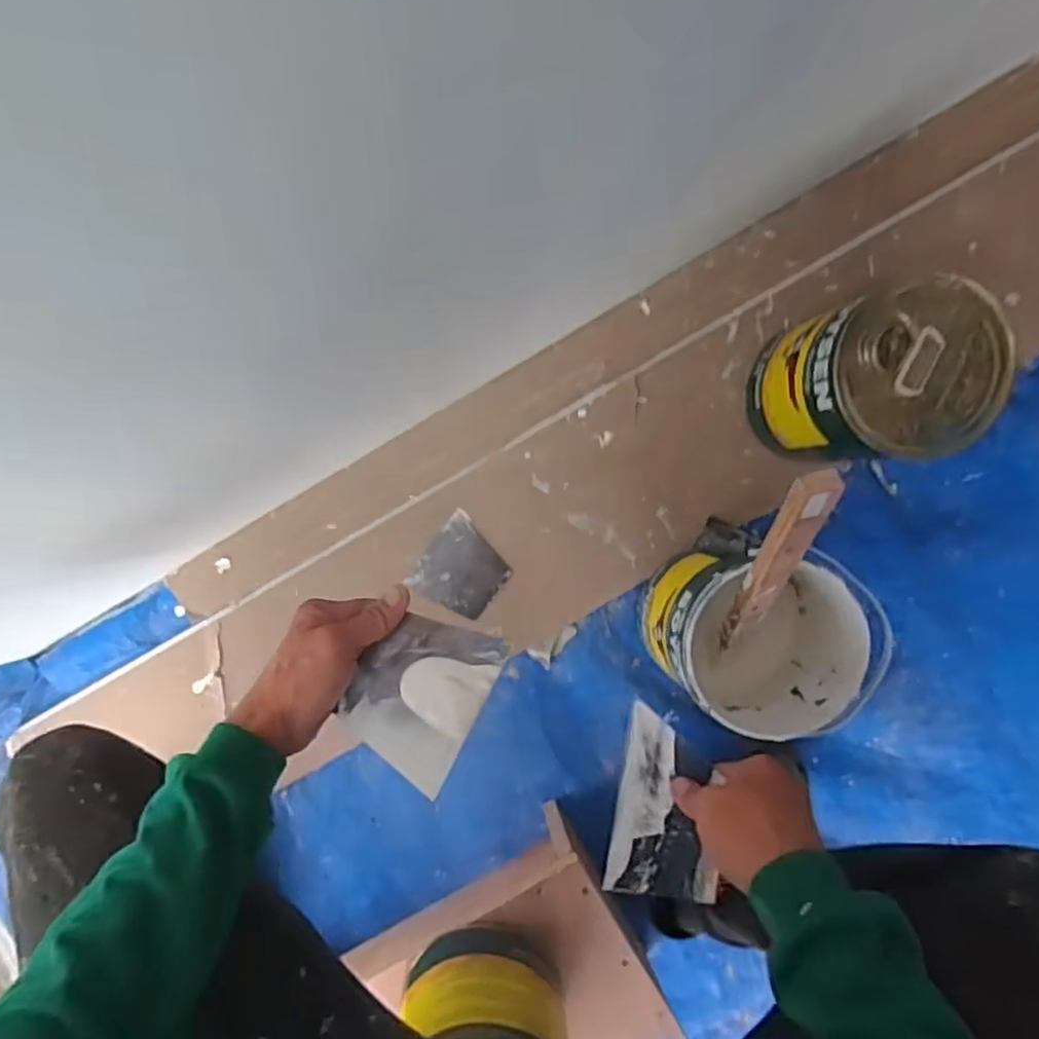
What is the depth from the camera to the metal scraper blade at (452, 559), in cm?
87.6
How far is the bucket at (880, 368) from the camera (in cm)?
75.4
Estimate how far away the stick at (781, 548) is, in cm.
66.1
